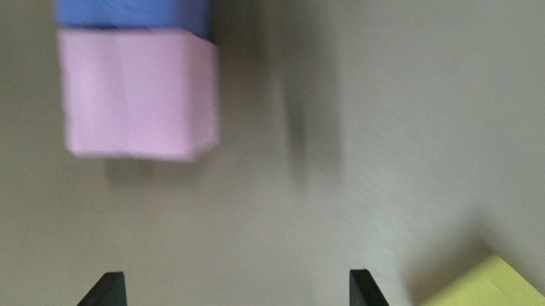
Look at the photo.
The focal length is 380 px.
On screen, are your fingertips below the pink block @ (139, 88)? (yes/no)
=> Yes.
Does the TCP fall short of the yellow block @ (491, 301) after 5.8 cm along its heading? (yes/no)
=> no
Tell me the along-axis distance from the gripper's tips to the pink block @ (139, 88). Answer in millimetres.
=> 22 mm or so.
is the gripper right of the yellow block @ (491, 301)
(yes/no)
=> no
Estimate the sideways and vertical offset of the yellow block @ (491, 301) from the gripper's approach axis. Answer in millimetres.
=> Move 136 mm to the right and 35 mm down.
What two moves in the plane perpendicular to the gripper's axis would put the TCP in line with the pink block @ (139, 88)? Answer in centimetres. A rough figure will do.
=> The in-plane displacement from the gripper axis to the pink block @ (139, 88) amounts to 5 cm to the left and 8 cm up.
